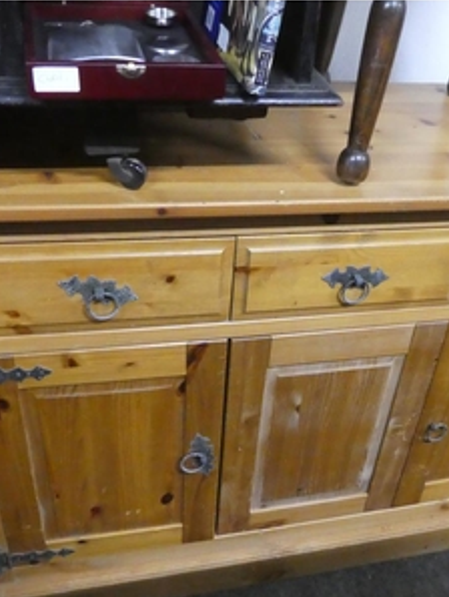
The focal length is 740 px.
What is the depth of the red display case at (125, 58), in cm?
84.2
